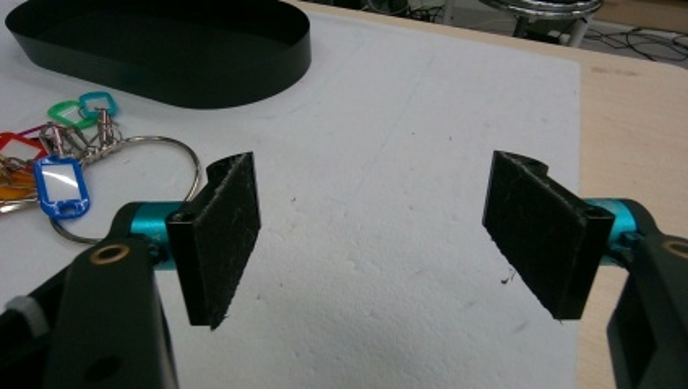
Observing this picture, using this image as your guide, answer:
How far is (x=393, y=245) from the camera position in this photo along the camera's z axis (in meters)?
0.182

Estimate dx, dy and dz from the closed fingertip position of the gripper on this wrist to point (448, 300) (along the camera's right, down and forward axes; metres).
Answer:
(0.039, 0.042, 0.049)

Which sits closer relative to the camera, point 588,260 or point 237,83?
point 588,260

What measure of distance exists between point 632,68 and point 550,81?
0.090 meters

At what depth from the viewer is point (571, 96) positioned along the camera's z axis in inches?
11.02

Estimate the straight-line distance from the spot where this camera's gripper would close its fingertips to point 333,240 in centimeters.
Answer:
7.6

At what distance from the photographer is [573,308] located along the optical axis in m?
0.076

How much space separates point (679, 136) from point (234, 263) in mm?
313

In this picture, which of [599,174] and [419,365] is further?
[599,174]

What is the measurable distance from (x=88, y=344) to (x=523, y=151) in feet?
0.808

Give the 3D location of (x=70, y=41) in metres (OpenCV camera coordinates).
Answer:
(-0.273, -0.153, 0.350)

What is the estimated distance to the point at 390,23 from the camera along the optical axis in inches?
15.37

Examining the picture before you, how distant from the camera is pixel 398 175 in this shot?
218mm

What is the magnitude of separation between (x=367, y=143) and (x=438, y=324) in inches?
5.06

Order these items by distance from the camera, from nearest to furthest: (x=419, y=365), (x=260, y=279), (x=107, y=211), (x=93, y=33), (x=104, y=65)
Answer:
(x=419, y=365), (x=260, y=279), (x=107, y=211), (x=104, y=65), (x=93, y=33)

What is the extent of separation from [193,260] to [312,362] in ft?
0.302

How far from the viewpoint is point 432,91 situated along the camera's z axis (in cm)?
28.7

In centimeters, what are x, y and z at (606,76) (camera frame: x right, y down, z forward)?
(22.8, -10.2, 30.4)

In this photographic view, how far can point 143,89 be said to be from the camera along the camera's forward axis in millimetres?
275

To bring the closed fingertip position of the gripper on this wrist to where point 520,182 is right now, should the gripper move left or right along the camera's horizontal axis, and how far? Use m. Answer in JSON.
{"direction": "right", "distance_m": 0.037}

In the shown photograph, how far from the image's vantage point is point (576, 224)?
2.81 inches

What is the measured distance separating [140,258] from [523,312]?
0.155 meters

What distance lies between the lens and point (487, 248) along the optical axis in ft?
0.593

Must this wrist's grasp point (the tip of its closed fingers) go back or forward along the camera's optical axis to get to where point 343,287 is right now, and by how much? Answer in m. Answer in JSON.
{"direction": "forward", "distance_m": 0.053}

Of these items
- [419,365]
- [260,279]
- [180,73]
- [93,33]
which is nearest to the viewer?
[419,365]

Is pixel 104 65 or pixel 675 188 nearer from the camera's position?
pixel 675 188

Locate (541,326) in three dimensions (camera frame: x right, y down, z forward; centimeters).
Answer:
(8.6, 5.8, 15.2)
